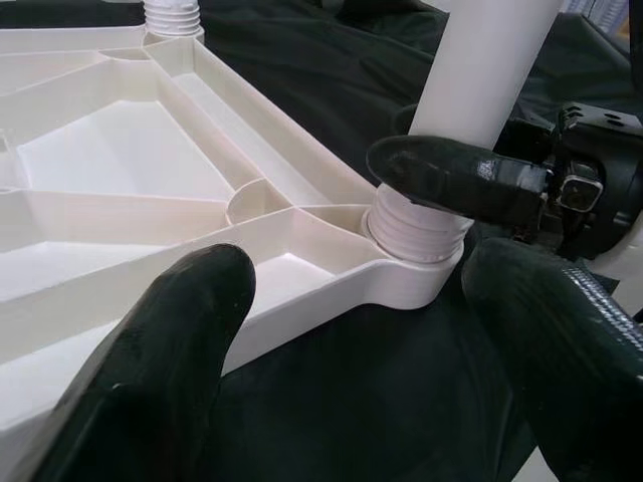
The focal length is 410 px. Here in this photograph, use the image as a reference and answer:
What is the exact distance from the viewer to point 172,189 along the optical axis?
0.245 metres

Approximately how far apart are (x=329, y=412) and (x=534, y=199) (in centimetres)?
11.9

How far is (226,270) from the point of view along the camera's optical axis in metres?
0.087

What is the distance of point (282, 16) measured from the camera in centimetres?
51.5

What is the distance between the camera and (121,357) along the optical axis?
58 mm

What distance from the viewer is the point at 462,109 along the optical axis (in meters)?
0.166

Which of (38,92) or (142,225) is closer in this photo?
(142,225)

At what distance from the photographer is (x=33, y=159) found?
24.5 cm

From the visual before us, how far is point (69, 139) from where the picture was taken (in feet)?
0.870

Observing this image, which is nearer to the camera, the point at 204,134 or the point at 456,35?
the point at 456,35

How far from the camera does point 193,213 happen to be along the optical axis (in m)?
0.206

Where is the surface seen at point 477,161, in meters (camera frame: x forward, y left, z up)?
(0.149, -0.056, 0.029)

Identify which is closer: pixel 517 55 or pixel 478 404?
pixel 517 55

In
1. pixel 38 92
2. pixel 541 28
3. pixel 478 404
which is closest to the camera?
pixel 541 28

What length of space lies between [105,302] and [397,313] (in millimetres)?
140

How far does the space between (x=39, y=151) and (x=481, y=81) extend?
25.4cm

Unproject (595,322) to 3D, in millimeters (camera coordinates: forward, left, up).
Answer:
(62, -41, -13)

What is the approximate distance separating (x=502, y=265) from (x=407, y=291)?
0.423 ft

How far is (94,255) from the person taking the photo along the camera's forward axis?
0.198 metres

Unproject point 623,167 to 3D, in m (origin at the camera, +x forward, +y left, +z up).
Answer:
(0.148, -0.108, 0.026)

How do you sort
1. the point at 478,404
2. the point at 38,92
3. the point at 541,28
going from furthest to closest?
the point at 38,92 → the point at 478,404 → the point at 541,28

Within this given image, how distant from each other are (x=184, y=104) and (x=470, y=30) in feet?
0.676

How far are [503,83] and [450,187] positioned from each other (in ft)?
0.151
